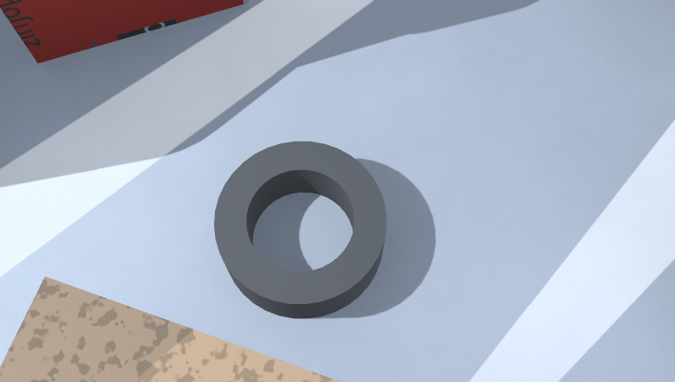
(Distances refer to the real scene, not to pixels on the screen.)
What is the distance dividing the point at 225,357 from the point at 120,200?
0.149 metres

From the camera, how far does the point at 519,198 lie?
0.877ft

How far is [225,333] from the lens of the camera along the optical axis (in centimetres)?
25.2

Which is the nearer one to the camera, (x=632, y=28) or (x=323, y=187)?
(x=323, y=187)

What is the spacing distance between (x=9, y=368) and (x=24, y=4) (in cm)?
15.9

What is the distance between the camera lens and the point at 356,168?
251 millimetres

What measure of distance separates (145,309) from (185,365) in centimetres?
13.1

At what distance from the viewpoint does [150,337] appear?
13.1cm

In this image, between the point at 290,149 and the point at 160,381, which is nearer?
the point at 160,381

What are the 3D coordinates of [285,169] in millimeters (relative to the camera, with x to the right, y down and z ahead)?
(-16, -7, 251)

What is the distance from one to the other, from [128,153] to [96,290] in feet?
0.153

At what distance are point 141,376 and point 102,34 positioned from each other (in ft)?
0.595

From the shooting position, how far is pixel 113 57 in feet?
0.942

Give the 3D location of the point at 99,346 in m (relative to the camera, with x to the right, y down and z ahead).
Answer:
(-0.038, 0.025, 0.131)

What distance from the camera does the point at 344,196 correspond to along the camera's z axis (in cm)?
25.3

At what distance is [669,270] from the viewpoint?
25.8cm

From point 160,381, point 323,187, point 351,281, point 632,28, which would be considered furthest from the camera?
point 632,28

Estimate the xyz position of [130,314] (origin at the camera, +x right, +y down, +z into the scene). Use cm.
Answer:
(-3.3, 2.0, 13.2)

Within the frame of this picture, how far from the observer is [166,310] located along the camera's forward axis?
25.5cm

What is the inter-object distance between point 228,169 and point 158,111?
33 mm

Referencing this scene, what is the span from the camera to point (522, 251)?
0.261 m

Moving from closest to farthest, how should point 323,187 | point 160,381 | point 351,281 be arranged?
point 160,381
point 351,281
point 323,187
